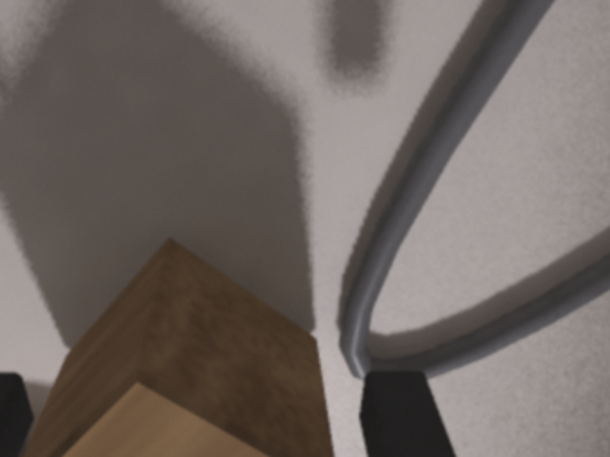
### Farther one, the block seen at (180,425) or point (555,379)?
Point (555,379)

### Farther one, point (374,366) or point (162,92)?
Point (374,366)

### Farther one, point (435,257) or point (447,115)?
Point (435,257)

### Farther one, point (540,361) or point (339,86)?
Point (540,361)

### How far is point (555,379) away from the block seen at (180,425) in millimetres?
106 mm

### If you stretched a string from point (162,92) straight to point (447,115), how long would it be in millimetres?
54 mm

